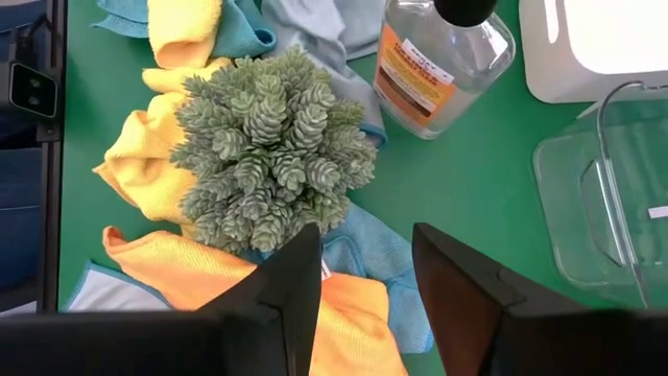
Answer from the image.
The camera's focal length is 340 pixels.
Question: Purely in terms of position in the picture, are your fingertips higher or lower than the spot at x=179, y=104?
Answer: Lower

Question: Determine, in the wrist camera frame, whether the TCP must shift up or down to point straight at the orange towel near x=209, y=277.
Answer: Down

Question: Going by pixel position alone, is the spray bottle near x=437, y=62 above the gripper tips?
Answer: Yes

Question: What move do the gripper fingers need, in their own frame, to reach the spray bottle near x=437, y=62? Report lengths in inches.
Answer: 2.1 inches right, 2.2 inches up and 4.8 inches forward

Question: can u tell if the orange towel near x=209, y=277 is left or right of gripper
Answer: Left

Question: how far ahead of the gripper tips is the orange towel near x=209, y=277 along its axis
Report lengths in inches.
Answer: 3.8 inches

